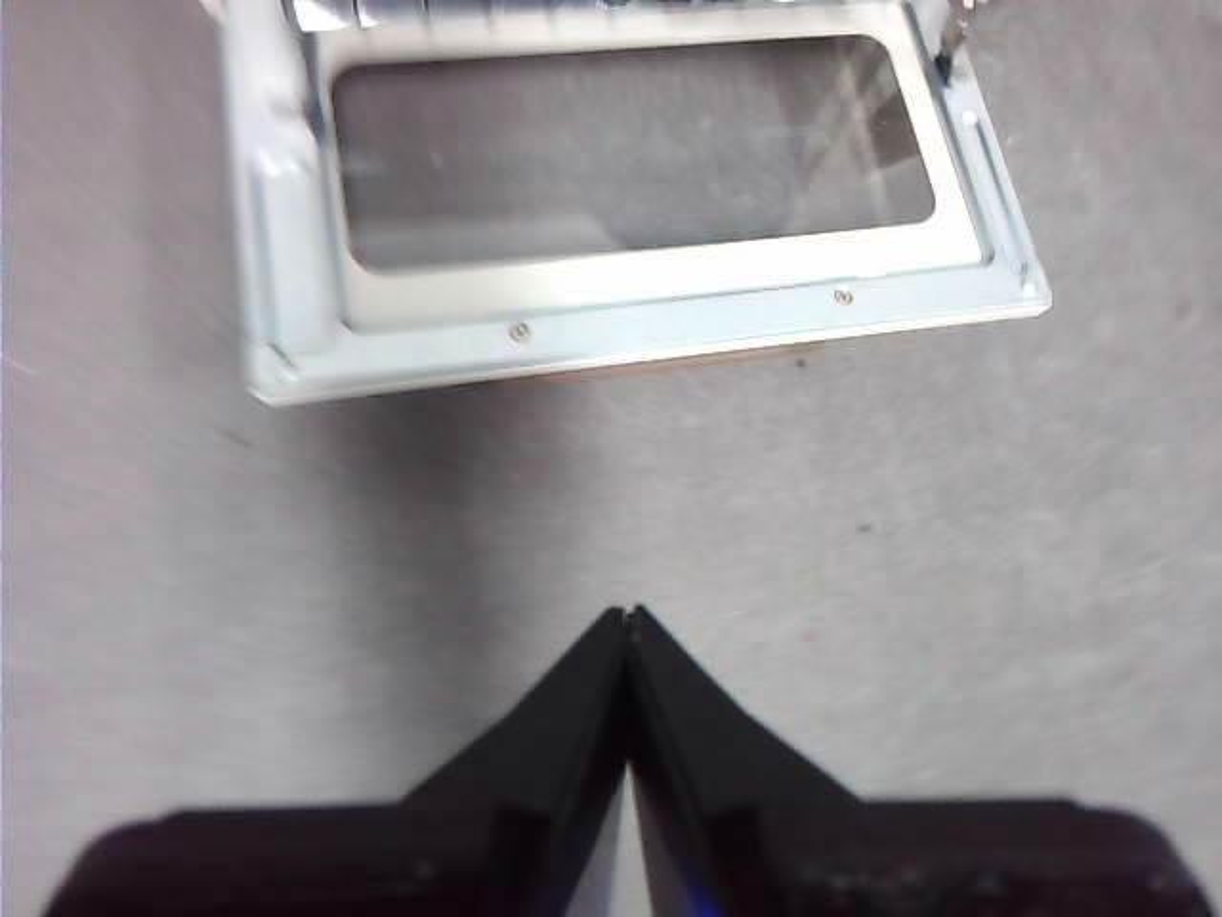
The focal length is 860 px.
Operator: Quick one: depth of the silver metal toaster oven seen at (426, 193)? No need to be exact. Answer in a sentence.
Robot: It's 334 millimetres away.
